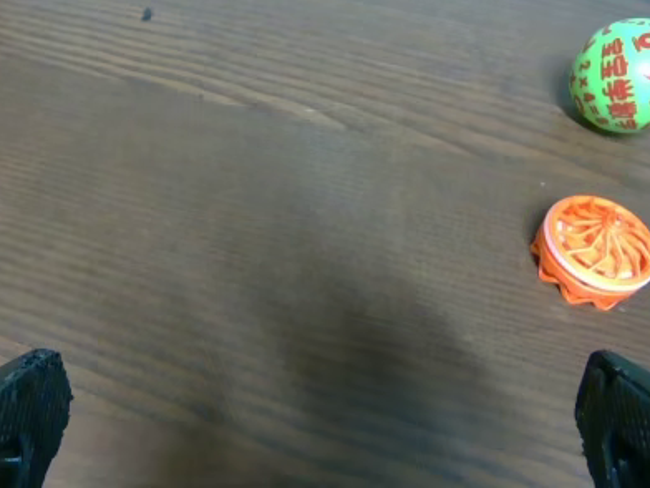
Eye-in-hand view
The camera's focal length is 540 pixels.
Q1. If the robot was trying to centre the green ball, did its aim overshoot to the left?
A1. yes

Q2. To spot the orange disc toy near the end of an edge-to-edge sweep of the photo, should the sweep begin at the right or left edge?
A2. left

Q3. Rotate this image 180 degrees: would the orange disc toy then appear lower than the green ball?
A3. no

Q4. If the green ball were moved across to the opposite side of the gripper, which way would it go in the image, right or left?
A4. left

